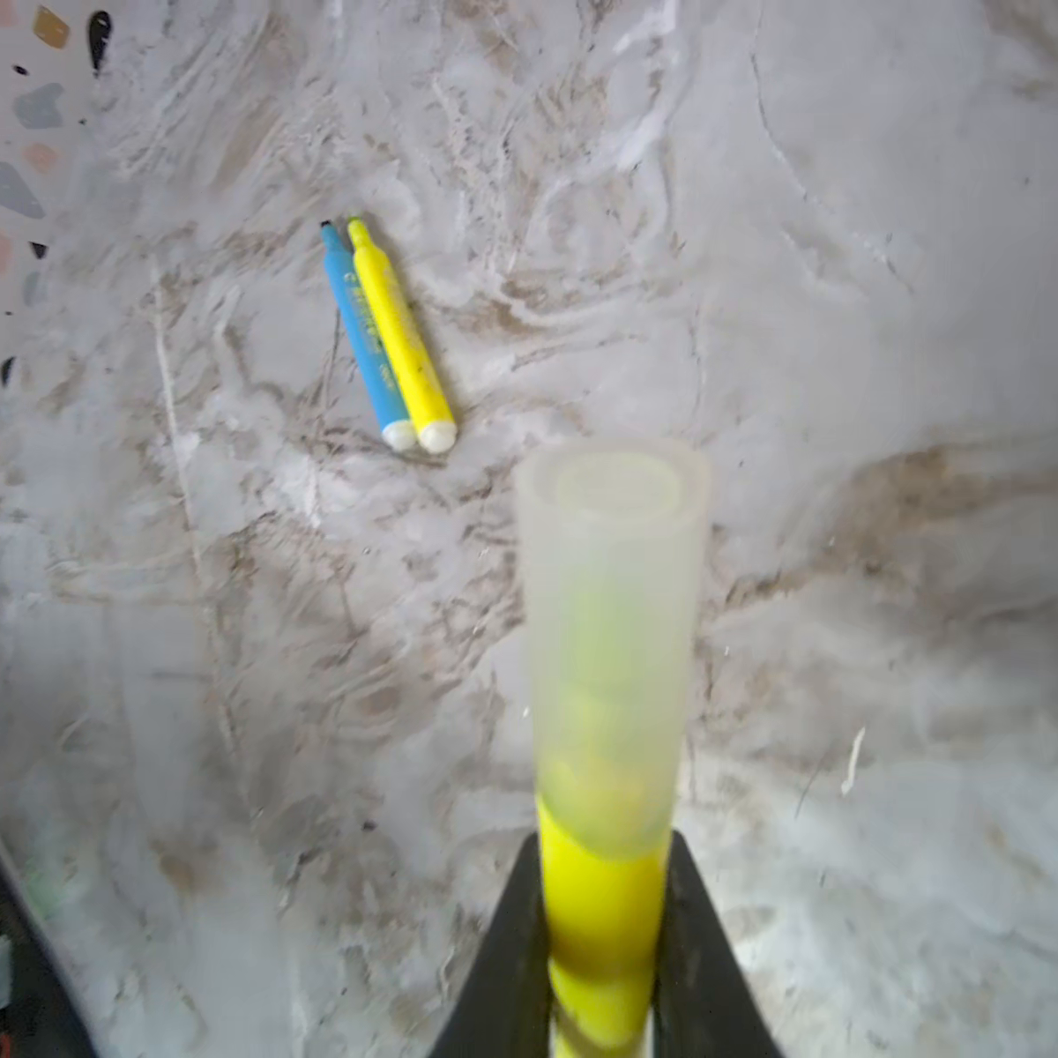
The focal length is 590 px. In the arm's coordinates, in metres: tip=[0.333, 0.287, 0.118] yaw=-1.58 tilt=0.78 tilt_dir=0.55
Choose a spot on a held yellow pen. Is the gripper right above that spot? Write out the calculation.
Held yellow pen: at (599, 953)
Where the gripper would land: (749, 752)
Gap right in the image ≈ 0.013 m (as if seen from straight overhead; perspective puts the point's pixel left of the landing spot)
Gap up in the image ≈ -0.001 m
Image right, in the arm's axes = (cos(yaw), sin(yaw)) = (cos(-1.58), sin(-1.58)) = (-0.009, -1.000)
Image up, in the arm's axes = (-sin(yaw), cos(yaw)) = (1.000, -0.009)
Move = gap right × image right + gap up × image up = 0.013 × (-0.009, -1.000) + (-0.001) × (1.000, -0.009) = (-0.001, -0.013) m
Target = tip + move = (0.333, 0.287) + (-0.001, -0.013) = (0.332, 0.274) m
Distance to move = √((-0.001)² + (-0.013)²) = 0.013 m
Lined up (within 0.02 m)? 0.013 < 0.02, so yes
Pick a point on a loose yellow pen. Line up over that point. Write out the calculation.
Loose yellow pen: at (401, 338)
Where the gripper would land: (749, 752)
Gap right in the image ≈ -0.132 m
Gap up in the image ≈ 0.148 m
Image right, in the arm's axes = (cos(yaw), sin(yaw)) = (cos(-1.58), sin(-1.58)) = (-0.009, -1.000)
Image up, in the arm's axes = (-sin(yaw), cos(yaw)) = (1.000, -0.009)
Move = gap right × image right + gap up × image up = -0.132 × (-0.009, -1.000) + 0.148 × (1.000, -0.009) = (0.149, 0.131) m
Target = tip + move = (0.333, 0.287) + (0.149, 0.131) = (0.482, 0.418) m
Distance to move = √(0.149² + 0.131²) = 0.198 m
Already lined up (within 0.02 m)? 0.198 ≥ 0.02, so no
